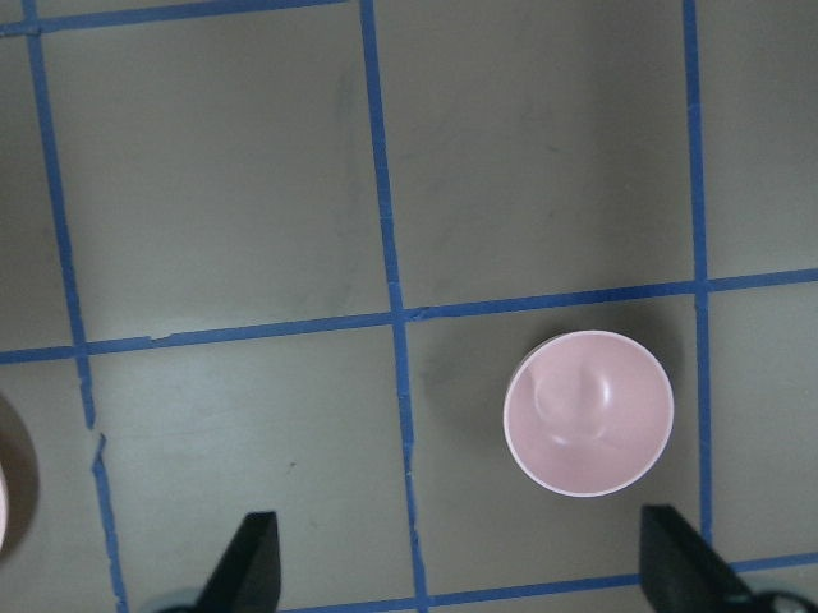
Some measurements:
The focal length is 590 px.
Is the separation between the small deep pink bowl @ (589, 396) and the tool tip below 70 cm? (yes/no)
yes

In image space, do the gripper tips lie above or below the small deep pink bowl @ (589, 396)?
below

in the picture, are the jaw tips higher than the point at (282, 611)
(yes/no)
yes

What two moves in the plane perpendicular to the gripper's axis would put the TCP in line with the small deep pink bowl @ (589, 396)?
right 12.6 cm, down 4.4 cm

